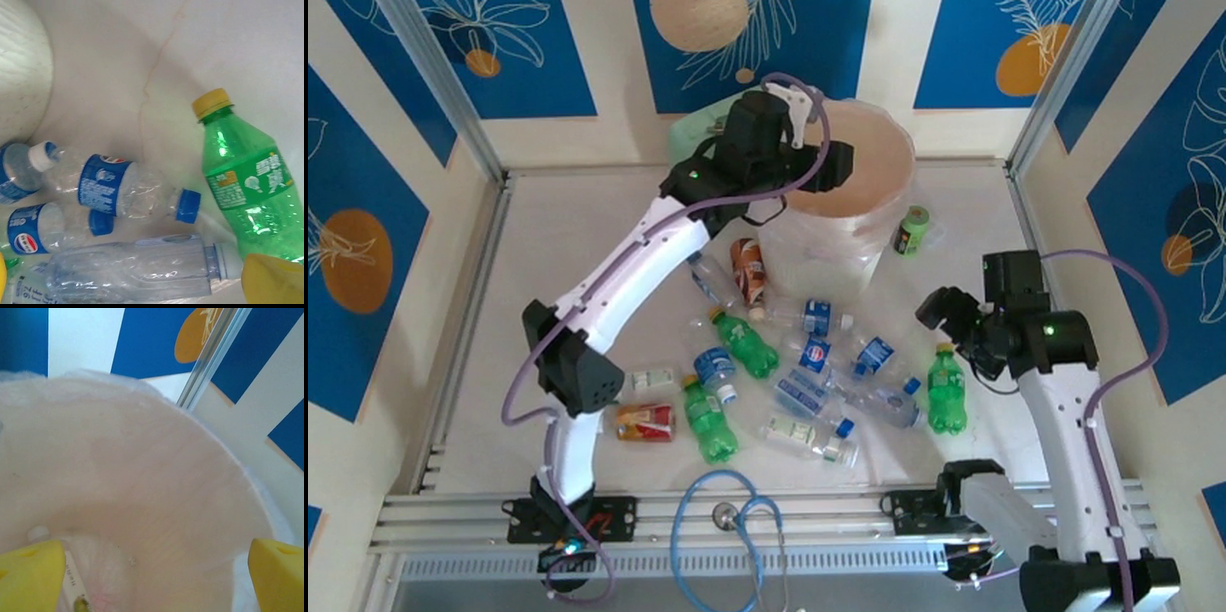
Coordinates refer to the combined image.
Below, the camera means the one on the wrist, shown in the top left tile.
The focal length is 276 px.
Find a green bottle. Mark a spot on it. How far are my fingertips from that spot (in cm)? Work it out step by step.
Where the fingertips would meet: pixel (124, 265), depth ~ 9.4 cm
Green bottle: pixel (254, 196), depth ~ 19.9 cm
Ahead = object depth - fingertip depth = 19.9 - 9.4 = 10.5 cm
Right of the fingertips ~ 9.6 cm
Down from the fingertips ~ -1.3 cm
Distance = sqrt(ahead**2 + right**2 + down**2) = sqrt(10.5**2 + 9.6**2 + (-1.3)**2) = 14.3 cm
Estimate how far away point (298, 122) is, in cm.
23.4
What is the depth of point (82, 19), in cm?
30.7
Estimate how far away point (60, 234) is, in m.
0.294
